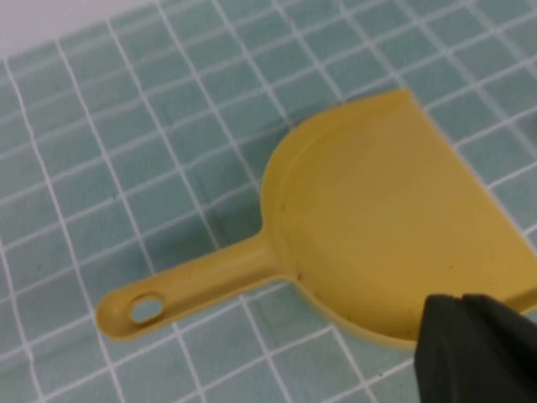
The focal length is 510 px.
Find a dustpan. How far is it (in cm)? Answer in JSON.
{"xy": [394, 236], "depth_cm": 35.7}
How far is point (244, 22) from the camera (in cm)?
45.7
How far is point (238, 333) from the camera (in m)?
0.337
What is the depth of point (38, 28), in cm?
45.0
